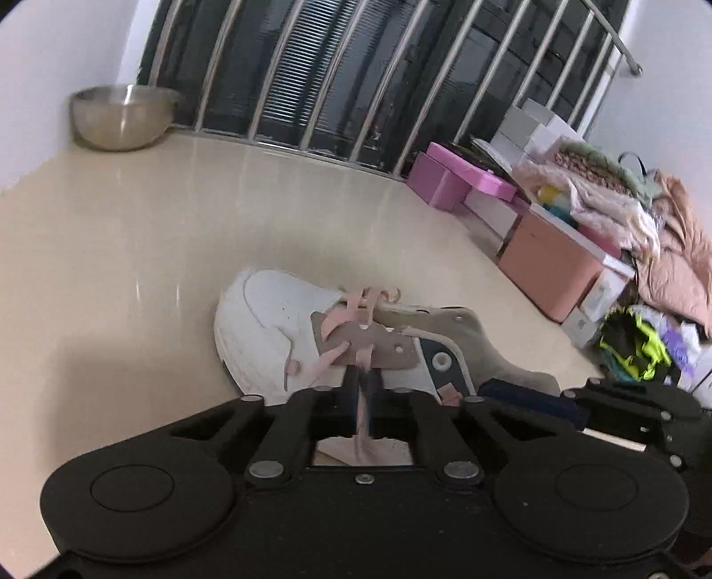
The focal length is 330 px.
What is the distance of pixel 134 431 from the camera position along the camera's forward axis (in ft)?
0.48

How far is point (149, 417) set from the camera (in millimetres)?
160

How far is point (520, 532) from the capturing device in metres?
0.04

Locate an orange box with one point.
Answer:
(552, 267)

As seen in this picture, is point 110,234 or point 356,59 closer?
point 110,234

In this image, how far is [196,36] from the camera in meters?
0.54

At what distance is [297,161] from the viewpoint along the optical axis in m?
0.67

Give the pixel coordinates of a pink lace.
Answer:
(356, 307)

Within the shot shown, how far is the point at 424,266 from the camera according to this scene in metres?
0.46

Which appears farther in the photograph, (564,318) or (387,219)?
(387,219)

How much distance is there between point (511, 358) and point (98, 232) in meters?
0.48

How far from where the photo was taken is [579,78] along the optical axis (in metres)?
0.75

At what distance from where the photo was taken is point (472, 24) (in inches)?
25.47

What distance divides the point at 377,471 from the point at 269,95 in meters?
0.84

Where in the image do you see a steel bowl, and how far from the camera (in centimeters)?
[119,116], 40.0 centimeters

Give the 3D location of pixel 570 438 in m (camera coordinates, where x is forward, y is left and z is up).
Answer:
(0.062, -0.049, -0.035)

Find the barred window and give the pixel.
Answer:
(356, 76)

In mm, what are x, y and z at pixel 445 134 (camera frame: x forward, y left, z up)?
(834, -226, 445)

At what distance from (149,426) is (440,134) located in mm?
922

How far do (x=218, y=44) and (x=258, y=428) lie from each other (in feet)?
2.83

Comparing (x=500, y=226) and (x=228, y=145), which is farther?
(x=500, y=226)

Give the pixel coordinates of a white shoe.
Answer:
(266, 321)
